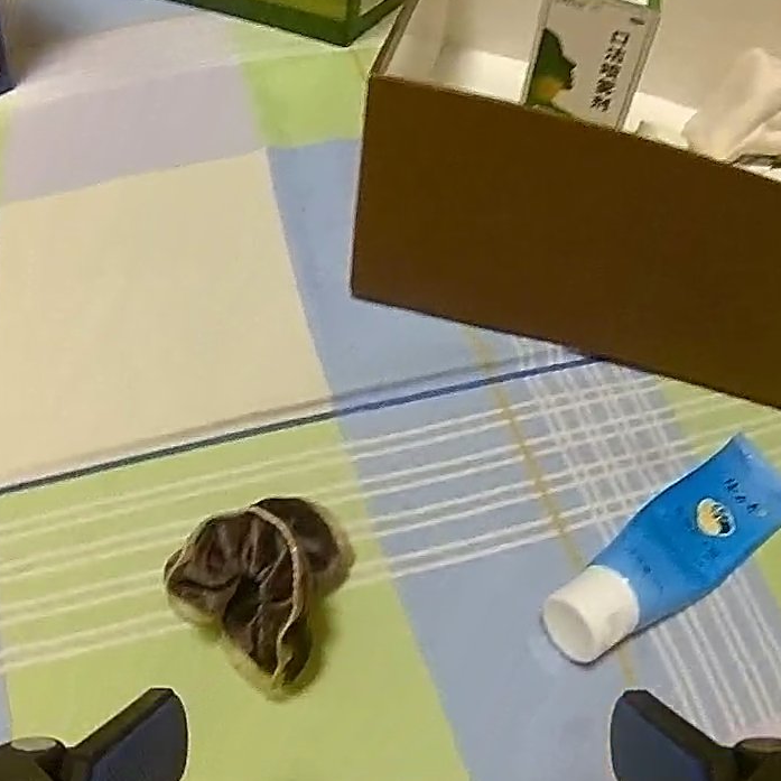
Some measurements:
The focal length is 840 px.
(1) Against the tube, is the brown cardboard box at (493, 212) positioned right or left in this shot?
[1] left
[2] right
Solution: 1
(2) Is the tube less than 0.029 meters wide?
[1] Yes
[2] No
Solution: 2
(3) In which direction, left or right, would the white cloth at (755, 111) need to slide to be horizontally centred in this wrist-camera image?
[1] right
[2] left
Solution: 2
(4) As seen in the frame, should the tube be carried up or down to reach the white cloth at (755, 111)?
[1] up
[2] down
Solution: 1
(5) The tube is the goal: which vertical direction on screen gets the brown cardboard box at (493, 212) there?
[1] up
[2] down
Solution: 2
